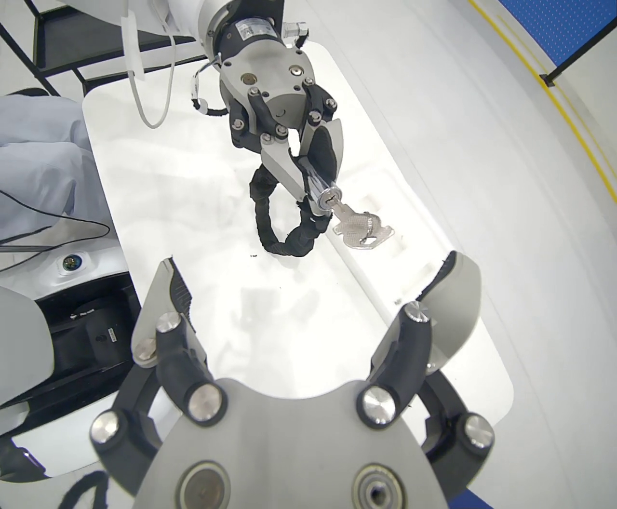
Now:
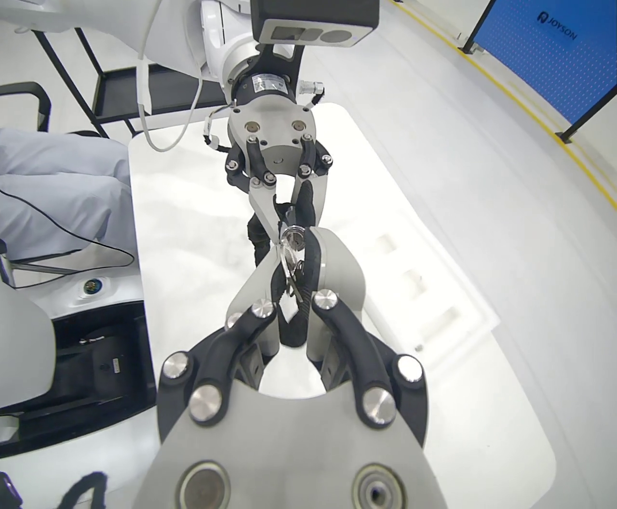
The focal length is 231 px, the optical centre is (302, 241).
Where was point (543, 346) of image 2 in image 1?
[507, 286]
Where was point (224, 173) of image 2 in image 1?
[195, 133]
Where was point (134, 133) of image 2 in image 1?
[85, 83]
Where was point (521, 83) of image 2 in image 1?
[510, 18]
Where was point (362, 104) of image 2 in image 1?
[342, 37]
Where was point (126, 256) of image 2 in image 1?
[101, 227]
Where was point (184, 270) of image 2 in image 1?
[168, 242]
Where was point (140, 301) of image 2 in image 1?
[126, 273]
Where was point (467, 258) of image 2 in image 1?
[444, 207]
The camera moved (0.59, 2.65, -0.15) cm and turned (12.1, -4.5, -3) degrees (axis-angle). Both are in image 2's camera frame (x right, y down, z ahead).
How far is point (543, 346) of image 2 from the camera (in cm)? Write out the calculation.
Match in image 1: (507, 286)
Lens distortion: too large to triangulate
Depth by eye: about 103.4 cm
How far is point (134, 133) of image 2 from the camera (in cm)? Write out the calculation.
Match in image 1: (85, 83)
Lens distortion: too large to triangulate
Depth by eye: about 129.4 cm
